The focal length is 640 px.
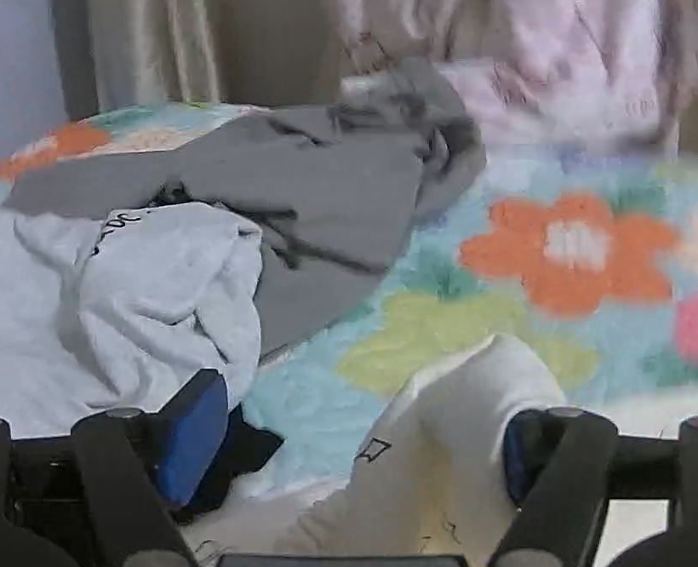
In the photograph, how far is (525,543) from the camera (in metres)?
0.07

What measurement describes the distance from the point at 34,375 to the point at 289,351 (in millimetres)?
151

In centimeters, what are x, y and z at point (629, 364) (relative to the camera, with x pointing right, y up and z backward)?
(16.9, -5.1, -35.9)

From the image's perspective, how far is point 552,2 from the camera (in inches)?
24.36

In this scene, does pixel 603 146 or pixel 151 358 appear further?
pixel 603 146

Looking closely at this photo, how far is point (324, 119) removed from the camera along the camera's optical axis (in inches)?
24.44

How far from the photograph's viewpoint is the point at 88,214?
1.457ft

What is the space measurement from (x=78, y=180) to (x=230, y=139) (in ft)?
0.48

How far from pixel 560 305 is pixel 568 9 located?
15.10 inches

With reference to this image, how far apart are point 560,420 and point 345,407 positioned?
250mm

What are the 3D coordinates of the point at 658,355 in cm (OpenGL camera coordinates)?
(19.2, -4.7, -36.3)

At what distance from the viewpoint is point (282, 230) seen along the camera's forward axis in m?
0.44

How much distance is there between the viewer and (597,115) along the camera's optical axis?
2.038 ft

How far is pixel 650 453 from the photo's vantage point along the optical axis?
87mm

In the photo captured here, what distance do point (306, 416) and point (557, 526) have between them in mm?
278

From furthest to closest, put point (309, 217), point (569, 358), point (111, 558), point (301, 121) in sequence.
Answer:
point (301, 121) > point (309, 217) > point (569, 358) > point (111, 558)

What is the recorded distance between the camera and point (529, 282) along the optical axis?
43.9 cm

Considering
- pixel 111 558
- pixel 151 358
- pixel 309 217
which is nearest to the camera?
pixel 111 558

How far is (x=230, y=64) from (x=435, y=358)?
1002 millimetres

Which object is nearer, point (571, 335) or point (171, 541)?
point (171, 541)

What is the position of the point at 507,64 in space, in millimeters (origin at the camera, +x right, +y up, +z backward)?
(170, 231, -636)

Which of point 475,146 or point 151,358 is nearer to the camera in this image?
point 151,358

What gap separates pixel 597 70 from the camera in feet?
2.02
